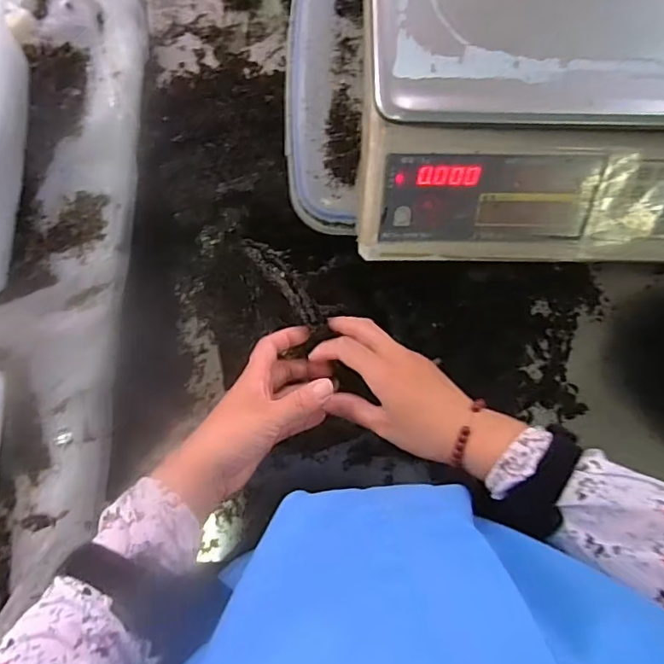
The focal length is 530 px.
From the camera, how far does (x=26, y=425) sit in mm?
462

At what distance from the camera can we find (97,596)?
0.326 metres

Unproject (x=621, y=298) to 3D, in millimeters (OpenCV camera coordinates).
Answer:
(379, -49, 719)

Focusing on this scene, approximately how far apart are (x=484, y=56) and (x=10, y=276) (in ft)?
1.445

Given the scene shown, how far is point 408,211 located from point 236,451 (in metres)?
0.241

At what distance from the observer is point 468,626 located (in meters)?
0.228

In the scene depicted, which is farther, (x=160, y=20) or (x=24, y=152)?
(x=160, y=20)

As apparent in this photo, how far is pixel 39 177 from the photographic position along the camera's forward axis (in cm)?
47.0

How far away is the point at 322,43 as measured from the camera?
51.0cm

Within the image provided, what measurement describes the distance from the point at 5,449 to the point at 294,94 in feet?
1.388

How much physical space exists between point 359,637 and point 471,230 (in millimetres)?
338

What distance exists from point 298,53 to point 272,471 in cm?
47.8

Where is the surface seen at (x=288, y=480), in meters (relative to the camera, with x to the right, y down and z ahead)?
(-0.055, 0.174, 0.674)

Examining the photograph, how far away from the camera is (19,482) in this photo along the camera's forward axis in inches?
18.24

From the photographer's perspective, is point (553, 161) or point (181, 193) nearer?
point (553, 161)

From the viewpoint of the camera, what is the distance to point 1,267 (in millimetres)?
448

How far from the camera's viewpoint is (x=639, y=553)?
1.086 feet

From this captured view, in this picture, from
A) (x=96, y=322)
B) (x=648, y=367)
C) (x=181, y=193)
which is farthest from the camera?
(x=648, y=367)

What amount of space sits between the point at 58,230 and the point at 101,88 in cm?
14.6

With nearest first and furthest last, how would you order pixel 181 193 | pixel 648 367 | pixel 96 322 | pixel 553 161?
pixel 553 161
pixel 96 322
pixel 181 193
pixel 648 367

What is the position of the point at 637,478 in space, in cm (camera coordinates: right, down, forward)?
(18.9, 8.8, 35.6)

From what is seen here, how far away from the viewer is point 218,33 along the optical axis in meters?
0.656

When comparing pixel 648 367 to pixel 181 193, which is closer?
pixel 181 193
